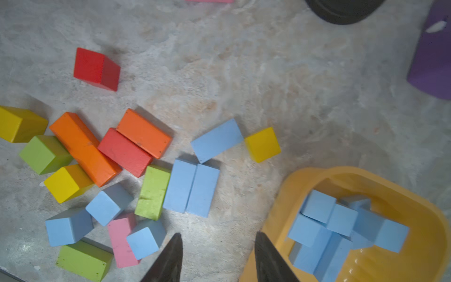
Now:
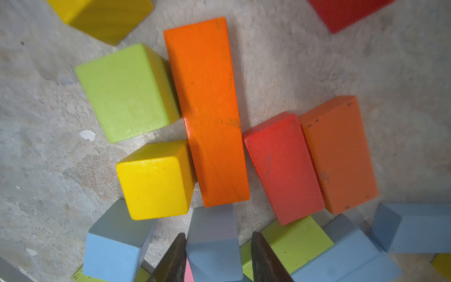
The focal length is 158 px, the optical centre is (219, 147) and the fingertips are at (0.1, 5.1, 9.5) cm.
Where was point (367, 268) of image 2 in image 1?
[198, 177]
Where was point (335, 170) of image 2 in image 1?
[141, 139]
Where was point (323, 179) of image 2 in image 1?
[139, 145]
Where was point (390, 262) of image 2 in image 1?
[206, 167]
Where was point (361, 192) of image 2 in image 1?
[160, 141]
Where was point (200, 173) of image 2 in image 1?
[89, 173]
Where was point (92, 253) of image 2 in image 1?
[51, 231]
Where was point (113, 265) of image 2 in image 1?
[62, 234]
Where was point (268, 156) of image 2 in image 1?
[110, 149]
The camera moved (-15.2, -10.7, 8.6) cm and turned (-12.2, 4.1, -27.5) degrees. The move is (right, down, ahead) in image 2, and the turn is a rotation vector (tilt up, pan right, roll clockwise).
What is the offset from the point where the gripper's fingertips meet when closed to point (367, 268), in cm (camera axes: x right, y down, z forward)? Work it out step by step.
Same point in image 1: (198, 177)
Lens distortion: small
Corrected for the turn = (198, 177) rotated by (12.2, -4.1, 27.5) degrees = (183, 129)
Parallax in x = 183 - 367 = -184 px
Pixels from centre = 183 - 219 = -36 px
Depth = (focal length · move right - pixels from centre · move ahead) / parallax = (158 · (-15.2) - (-36) · 8.6) / (-184) = (-2401.6 - (-309.6)) / (-184) = -2092 / (-184) = 11.4 cm
Right of the camera ≈ 10.8 cm
Down from the camera ≈ 8.1 cm
Offset = (right, down, depth) - fingertips = (10.8, 8.1, 11.4) - (0.1, 5.1, 9.5) = (10.7, 3.0, 1.9) cm
Between the fingers? no
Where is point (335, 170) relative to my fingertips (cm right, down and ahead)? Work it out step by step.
Same point in image 1: (141, 139)
Lens distortion: small
Corrected for the turn = (141, 139) rotated by (12.2, -4.1, 27.5) degrees = (144, 62)
Parallax in x = 144 - 335 = -191 px
Pixels from centre = 144 - 219 = -75 px
Depth = (focal length · move right - pixels from centre · move ahead) / parallax = (158 · (-15.2) - (-75) · 8.6) / (-191) = (-2401.6 - (-645)) / (-191) = -1756.6 / (-191) = 9.2 cm
Right of the camera = (x - centre x) · depth / focal length = (335 - 219) · 9.2 / 158 = 6.8 cm
Down from the camera = (y - centre y) · depth / focal length = (170 - 147) · 9.2 / 158 = 1.3 cm
Offset = (right, down, depth) - fingertips = (6.8, 1.3, 9.2) - (0.1, 5.1, 9.5) = (6.7, -3.8, -0.3) cm
Between the fingers? no
